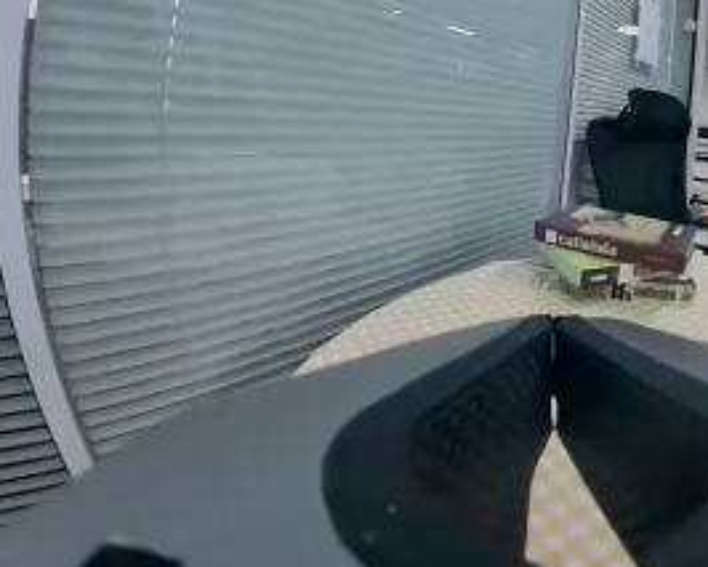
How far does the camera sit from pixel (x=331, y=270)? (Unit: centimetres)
66.1

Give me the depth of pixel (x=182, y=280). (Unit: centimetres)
54.0

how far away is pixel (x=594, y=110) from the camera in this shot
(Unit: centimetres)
97.3

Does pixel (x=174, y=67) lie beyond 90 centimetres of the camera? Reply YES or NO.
NO

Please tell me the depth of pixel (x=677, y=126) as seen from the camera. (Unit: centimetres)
91.9

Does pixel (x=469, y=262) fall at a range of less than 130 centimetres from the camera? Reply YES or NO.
YES

